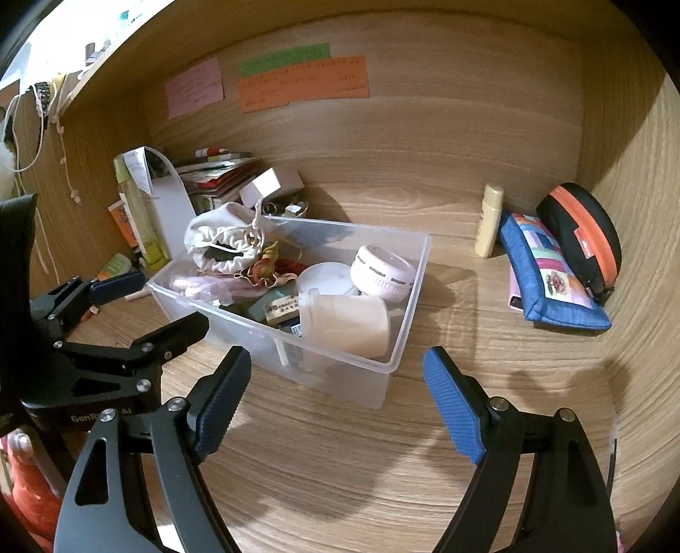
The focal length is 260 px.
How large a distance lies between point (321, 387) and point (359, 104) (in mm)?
346

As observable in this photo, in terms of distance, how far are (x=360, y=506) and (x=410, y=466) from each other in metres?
0.047

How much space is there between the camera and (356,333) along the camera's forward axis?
194 millimetres

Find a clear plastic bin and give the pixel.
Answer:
[416,289]

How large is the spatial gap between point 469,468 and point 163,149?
67.9 cm

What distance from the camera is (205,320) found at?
14.7 cm

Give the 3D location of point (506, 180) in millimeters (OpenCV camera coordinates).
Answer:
(241, -146, 293)

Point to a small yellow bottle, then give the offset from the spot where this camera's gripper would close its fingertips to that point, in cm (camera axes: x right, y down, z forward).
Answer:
(488, 221), offset (19.8, -11.8, 16.4)

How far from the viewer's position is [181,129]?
38.0cm

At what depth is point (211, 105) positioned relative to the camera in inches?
13.44

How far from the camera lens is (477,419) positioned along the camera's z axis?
66 millimetres

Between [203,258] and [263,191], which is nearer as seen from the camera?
[203,258]

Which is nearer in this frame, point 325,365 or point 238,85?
point 325,365

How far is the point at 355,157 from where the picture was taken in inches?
13.82

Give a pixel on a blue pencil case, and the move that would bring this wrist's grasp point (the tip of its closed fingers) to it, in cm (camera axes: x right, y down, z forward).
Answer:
[548,276], offset (21.0, -4.4, 6.8)

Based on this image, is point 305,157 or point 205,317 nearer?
point 205,317

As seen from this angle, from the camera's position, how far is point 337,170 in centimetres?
37.1

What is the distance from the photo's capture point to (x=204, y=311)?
0.203 m

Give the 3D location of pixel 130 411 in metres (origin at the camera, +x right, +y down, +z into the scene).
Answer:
(-0.087, 0.054, 0.077)

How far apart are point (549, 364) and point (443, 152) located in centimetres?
29.2
